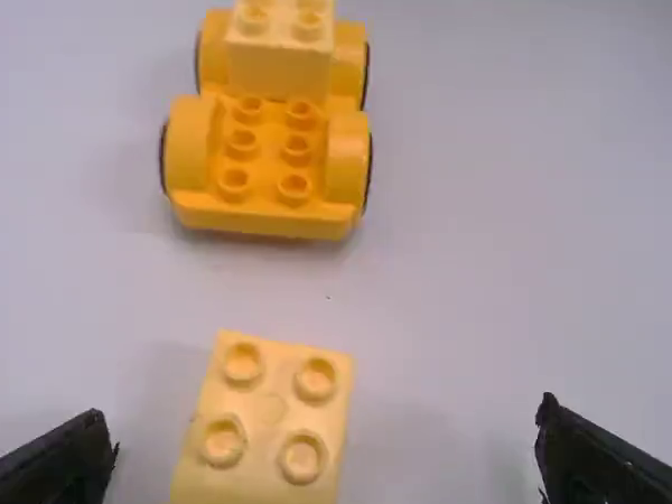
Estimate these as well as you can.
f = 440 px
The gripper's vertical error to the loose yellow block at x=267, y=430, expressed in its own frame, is 0.006m up.
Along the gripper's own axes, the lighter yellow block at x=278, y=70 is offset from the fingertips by 0.014m left, 0.070m up and 0.077m forward.
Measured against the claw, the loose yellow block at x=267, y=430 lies left.
